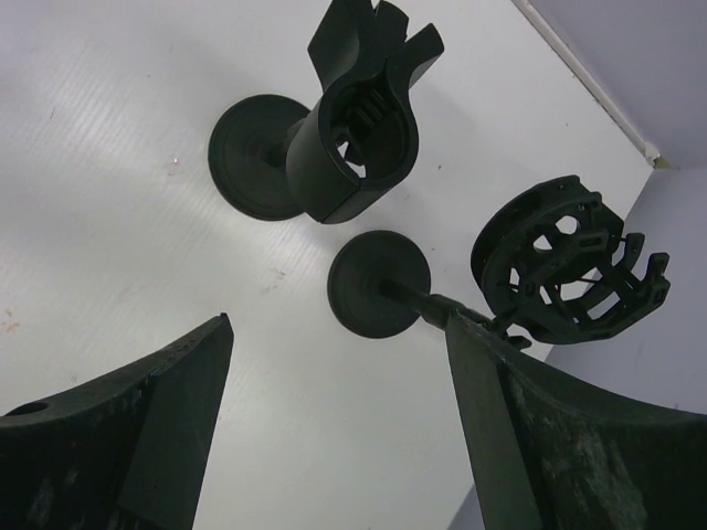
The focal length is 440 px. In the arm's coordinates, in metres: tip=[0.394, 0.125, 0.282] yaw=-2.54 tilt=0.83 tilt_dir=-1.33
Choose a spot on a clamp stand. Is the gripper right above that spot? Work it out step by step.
Clamp stand: pixel (369, 155)
Where the gripper would land: (242, 260)
Offset right in the image ≈ 0.033 m
Offset up in the image ≈ 0.065 m
Image right, in the arm's axes = (cos(yaw), sin(yaw)) = (cos(-2.54), sin(-2.54)) = (-0.824, -0.566)
Image up, in the arm's axes = (-sin(yaw), cos(yaw)) = (0.566, -0.824)
Move = offset right * image right + offset up * image up = 0.033 * (-0.824, -0.566) + 0.065 * (0.566, -0.824) = (0.010, -0.072) m
Target = tip + move = (0.394, 0.125) + (0.010, -0.072) = (0.404, 0.053) m
Distance to move = sqrt(0.010^2 + (-0.072)^2) = 0.073 m
Lined up (within 0.02 m)? 0.073 >= 0.02, so no
